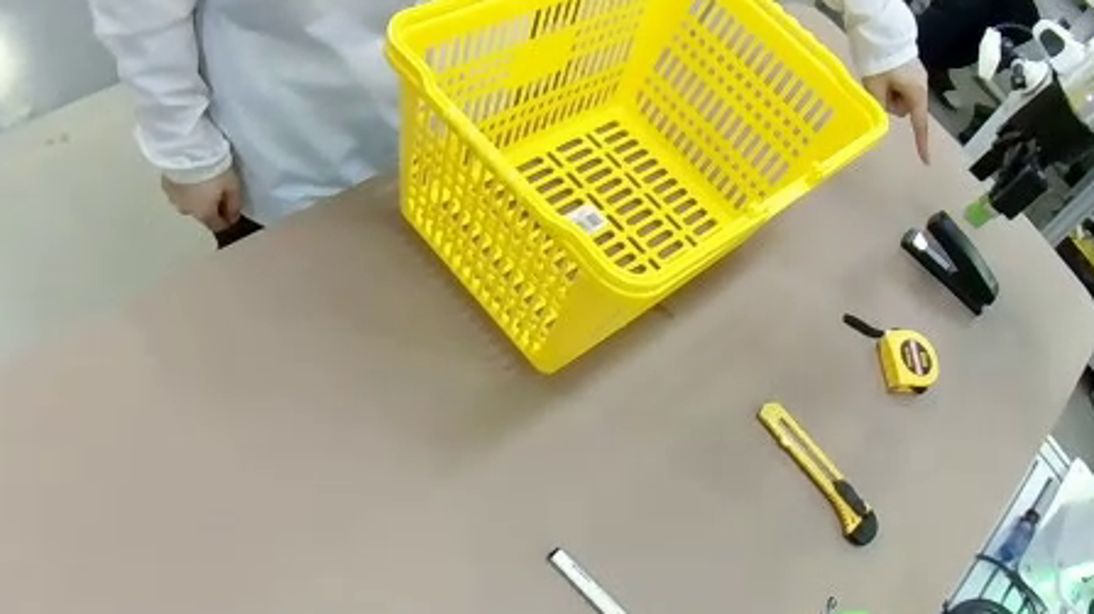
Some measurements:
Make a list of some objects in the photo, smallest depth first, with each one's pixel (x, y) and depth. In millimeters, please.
- yellow utility knife: [860, 527], 688 mm
- yellow tape measure: [906, 358], 783 mm
- black stapler: [941, 248], 887 mm

